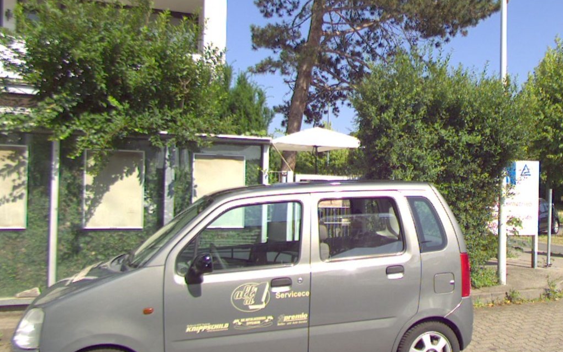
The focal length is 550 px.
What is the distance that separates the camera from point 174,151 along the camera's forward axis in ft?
22.0

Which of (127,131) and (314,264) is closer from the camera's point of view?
(314,264)

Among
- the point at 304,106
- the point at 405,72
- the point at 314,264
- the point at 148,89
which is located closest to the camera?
the point at 314,264

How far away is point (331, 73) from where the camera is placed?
57.9ft

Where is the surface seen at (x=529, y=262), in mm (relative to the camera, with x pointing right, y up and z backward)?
(4764, -1602, -9959)

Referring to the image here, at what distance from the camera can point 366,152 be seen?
731cm

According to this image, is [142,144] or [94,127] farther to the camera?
[142,144]

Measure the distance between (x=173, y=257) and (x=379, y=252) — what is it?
1.48 meters

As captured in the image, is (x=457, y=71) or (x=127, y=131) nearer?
(x=127, y=131)

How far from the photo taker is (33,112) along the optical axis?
598 centimetres

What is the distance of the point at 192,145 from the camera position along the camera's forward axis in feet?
21.4

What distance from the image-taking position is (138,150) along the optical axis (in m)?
6.71

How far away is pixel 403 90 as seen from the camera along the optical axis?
711cm

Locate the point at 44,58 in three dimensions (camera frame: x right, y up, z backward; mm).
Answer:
(-2420, 1171, -6249)

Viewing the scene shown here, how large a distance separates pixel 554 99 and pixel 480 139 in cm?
1576

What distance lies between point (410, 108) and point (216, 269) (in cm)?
326

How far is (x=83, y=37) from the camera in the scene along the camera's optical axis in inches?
244

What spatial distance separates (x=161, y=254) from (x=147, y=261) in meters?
0.12

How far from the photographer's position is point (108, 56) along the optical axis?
6335mm

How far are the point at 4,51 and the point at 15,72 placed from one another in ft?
1.54

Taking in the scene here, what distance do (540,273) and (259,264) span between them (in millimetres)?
5614

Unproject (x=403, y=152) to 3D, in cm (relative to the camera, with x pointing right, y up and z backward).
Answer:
(160, 29, -706)

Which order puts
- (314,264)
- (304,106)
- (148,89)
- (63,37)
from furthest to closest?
(304,106) → (148,89) → (63,37) → (314,264)
